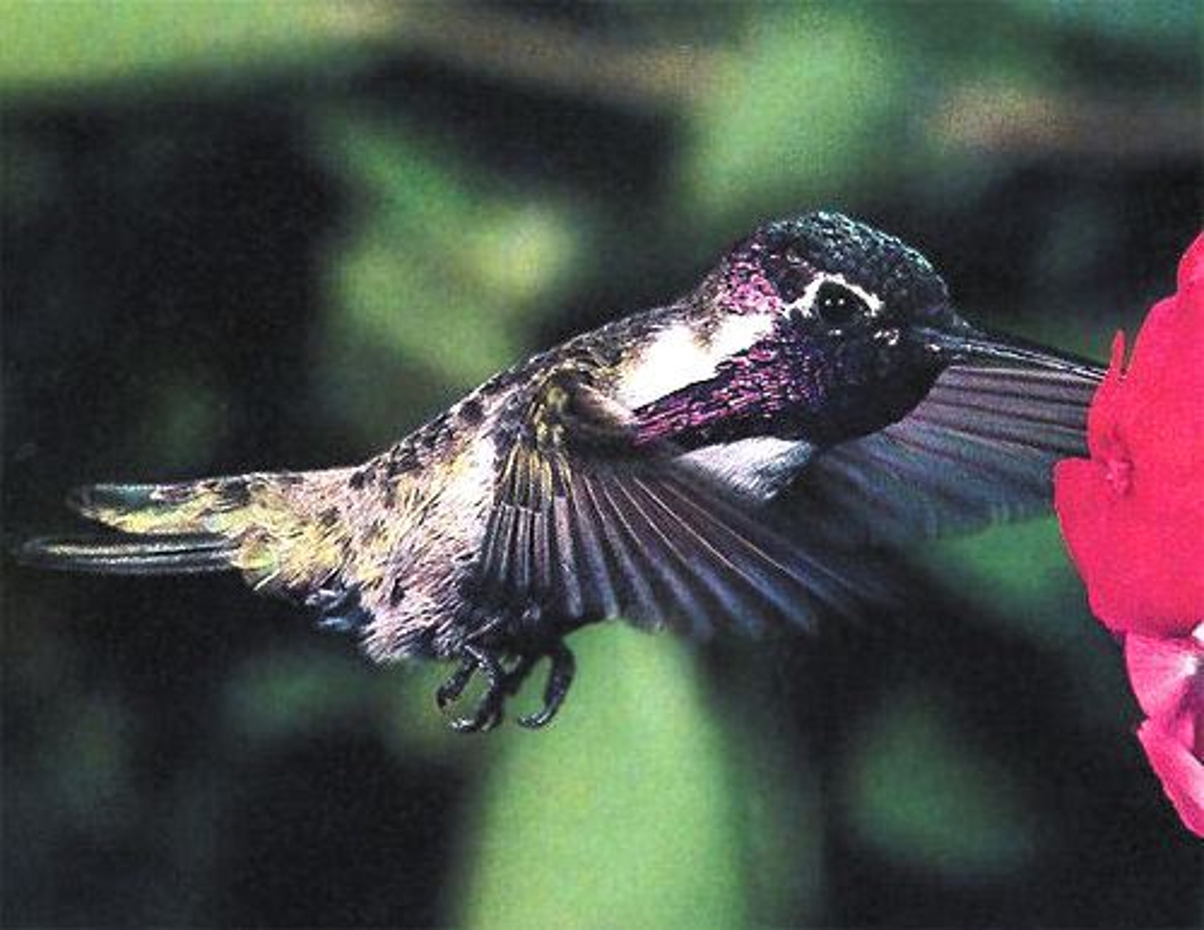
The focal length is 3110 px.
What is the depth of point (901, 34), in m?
0.280
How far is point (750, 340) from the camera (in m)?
0.246
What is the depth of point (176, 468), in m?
0.279
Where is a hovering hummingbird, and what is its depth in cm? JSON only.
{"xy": [644, 473], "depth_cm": 24.2}
